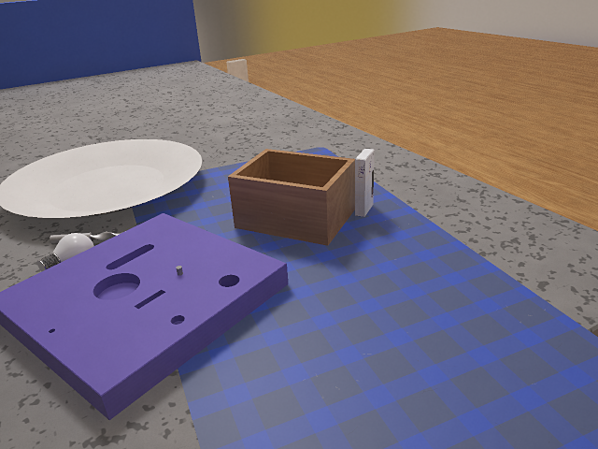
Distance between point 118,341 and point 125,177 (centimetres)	33.5
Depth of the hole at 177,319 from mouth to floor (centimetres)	0.5
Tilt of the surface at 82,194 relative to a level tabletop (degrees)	0
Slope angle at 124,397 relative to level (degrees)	90
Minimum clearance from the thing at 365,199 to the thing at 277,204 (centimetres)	0.4
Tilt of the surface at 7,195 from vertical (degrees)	67
